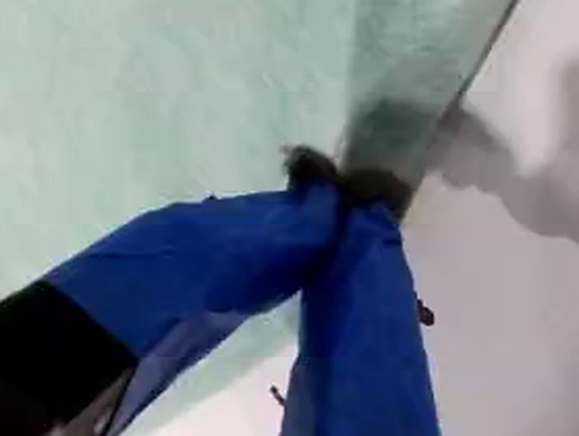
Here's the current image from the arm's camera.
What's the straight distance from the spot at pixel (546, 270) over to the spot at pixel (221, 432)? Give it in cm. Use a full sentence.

The estimated distance from the spot at pixel (221, 432) to the spot at pixel (546, 270) is 9.2 cm.

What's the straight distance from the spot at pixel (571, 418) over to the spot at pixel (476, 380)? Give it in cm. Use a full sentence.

The estimated distance from the spot at pixel (476, 380) to the spot at pixel (571, 418) is 2.0 cm.

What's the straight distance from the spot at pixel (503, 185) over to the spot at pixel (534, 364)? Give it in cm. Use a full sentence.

The estimated distance from the spot at pixel (534, 364) to the spot at pixel (503, 185) is 3.3 cm.

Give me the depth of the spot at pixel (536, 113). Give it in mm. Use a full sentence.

Seen from the camera, the spot at pixel (536, 113) lies at a depth of 179 mm.

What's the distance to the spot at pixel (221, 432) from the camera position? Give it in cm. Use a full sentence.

The spot at pixel (221, 432) has a depth from the camera of 23.5 cm.

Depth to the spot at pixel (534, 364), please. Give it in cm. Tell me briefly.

The depth of the spot at pixel (534, 364) is 18.4 cm.

